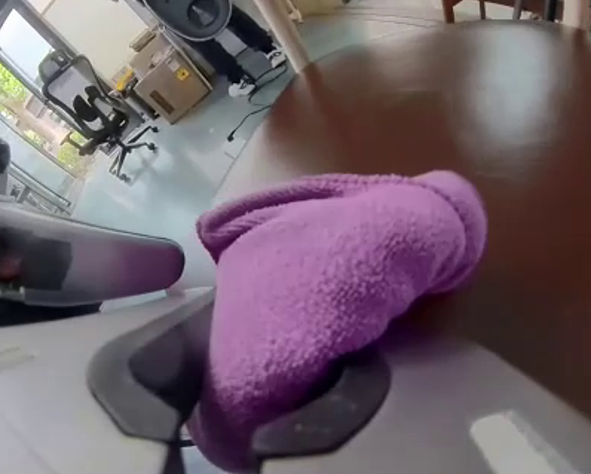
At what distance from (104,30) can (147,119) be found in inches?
46.08

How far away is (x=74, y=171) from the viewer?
7.309 ft

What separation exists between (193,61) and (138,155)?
40.46 inches

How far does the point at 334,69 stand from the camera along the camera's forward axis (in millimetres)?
206

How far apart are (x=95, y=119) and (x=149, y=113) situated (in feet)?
3.14

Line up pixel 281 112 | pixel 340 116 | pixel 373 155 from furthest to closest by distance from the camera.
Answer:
pixel 281 112 > pixel 340 116 > pixel 373 155

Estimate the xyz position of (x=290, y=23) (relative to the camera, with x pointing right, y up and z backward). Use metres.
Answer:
(0.008, 0.258, -0.201)

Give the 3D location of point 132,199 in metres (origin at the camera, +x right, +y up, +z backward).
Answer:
(-1.096, 0.212, -1.261)

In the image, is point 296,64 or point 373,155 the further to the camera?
point 296,64

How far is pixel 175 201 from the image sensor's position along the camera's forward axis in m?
1.00

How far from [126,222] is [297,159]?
1.43 metres

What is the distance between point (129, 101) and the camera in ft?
5.43

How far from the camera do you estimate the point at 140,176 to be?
1388 millimetres

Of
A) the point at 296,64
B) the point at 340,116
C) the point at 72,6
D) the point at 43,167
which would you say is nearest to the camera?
the point at 340,116

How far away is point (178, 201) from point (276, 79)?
0.89m

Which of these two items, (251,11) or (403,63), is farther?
(251,11)

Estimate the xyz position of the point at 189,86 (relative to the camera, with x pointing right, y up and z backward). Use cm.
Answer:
(-82.5, 119.4, -140.0)

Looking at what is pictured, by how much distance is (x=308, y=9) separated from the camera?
5.496 feet

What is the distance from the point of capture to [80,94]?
0.95 metres

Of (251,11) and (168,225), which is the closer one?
(168,225)

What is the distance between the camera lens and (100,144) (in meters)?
1.26

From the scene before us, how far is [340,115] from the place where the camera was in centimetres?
17.2

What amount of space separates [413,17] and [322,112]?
5.653ft
